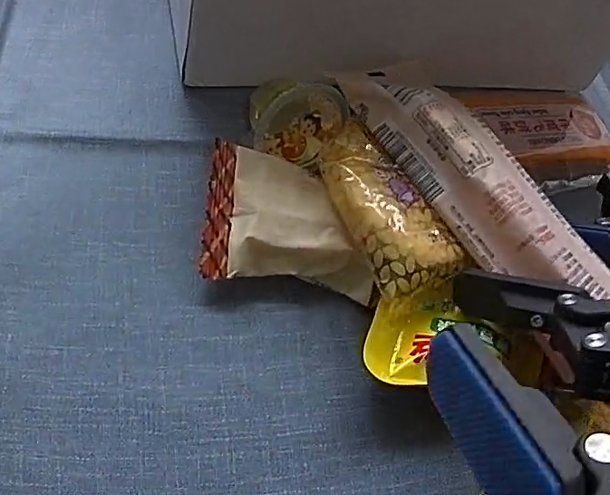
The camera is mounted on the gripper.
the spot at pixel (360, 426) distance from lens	0.212 m
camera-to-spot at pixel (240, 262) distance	0.213 m
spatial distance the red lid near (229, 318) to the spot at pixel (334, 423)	Red lid not found
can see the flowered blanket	No
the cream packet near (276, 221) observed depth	0.219 m
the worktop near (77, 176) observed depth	0.223 m
